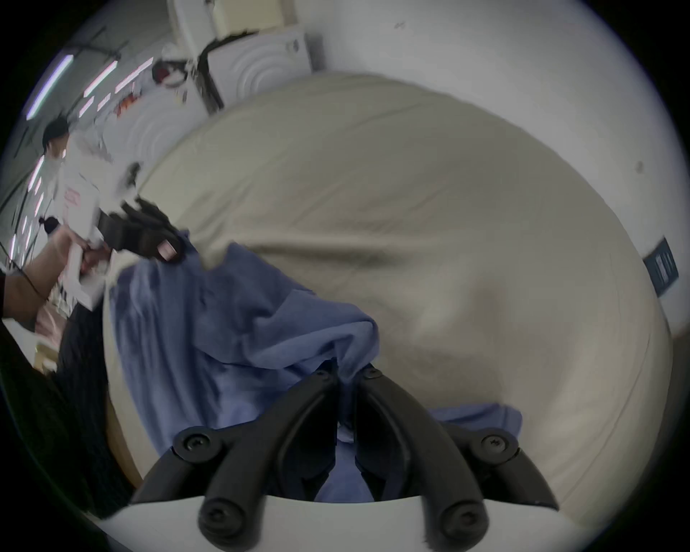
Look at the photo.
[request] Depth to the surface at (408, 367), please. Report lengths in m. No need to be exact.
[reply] 0.14 metres
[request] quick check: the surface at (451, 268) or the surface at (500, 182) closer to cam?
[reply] The surface at (451, 268)
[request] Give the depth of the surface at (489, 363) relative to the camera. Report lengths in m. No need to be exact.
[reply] 0.13 metres
